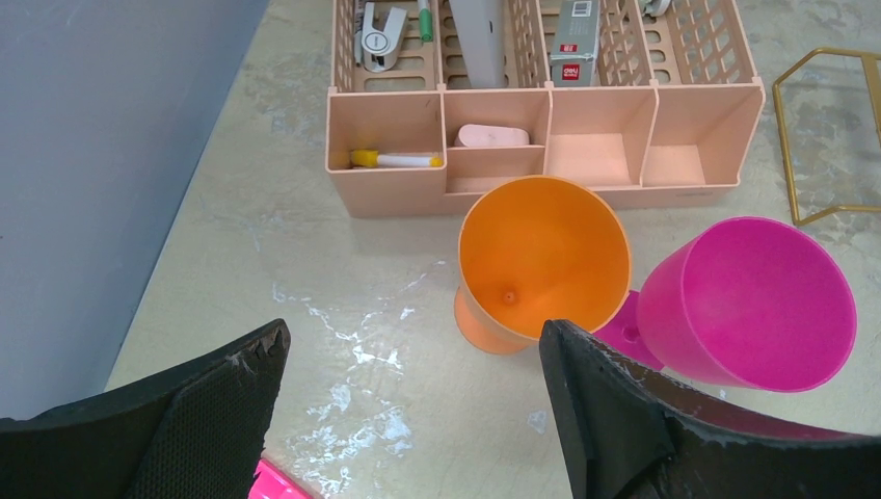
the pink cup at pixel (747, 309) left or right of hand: right
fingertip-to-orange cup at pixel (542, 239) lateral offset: right by 6.7 centimetres
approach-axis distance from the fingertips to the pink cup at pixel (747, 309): 6.8 centimetres
